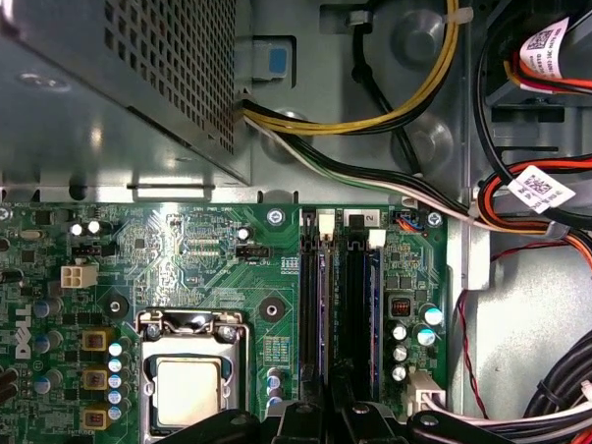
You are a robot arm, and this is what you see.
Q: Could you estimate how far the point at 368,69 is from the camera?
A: Maybe 7.5 in.
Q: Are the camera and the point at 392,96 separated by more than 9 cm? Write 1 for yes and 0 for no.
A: 1
